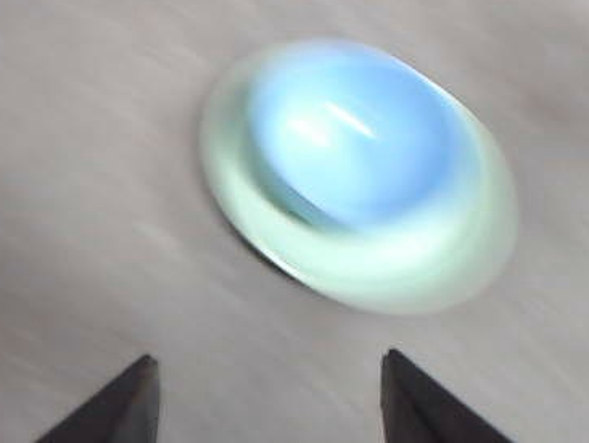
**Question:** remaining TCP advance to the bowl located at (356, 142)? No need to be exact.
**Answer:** Approximately 0.39 metres

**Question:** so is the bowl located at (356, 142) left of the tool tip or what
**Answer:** No

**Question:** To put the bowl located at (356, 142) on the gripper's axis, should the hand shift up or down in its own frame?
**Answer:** Down

